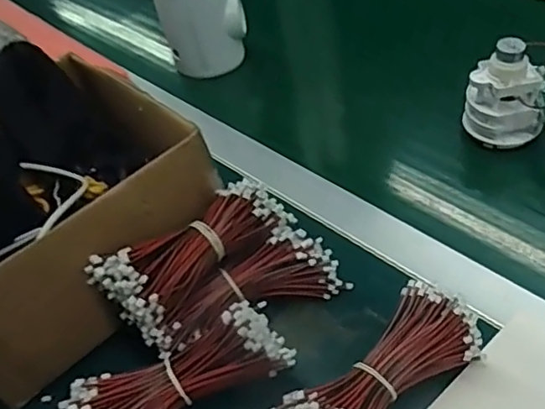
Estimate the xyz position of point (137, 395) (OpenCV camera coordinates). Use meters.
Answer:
(-0.078, 0.113, 0.356)

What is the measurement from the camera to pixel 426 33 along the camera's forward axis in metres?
1.35

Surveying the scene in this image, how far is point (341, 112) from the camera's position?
1.39m

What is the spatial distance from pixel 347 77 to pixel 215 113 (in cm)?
69.6

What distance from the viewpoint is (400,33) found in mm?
1337

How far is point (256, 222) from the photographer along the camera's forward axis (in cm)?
41.2

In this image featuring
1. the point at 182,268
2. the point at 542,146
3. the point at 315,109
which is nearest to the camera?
the point at 182,268

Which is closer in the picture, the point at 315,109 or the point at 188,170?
the point at 188,170

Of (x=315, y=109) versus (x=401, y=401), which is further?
(x=315, y=109)

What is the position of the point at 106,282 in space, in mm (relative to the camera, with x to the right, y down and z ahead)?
(-101, 50, 384)

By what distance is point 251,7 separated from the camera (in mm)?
1189

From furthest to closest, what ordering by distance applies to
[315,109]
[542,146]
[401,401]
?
[315,109] > [542,146] > [401,401]

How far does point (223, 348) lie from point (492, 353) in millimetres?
175

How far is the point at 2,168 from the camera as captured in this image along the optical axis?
45.7 centimetres

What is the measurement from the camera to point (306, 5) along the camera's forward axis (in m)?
1.18

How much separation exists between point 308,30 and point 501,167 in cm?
75.5

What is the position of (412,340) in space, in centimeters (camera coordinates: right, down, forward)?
(8.4, 8.1, 33.8)

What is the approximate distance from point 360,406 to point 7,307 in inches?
8.44

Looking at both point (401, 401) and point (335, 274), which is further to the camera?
point (335, 274)

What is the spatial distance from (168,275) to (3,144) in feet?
0.52

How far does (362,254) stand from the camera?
0.43m

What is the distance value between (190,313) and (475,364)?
0.627 feet

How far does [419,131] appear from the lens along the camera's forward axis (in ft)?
4.86
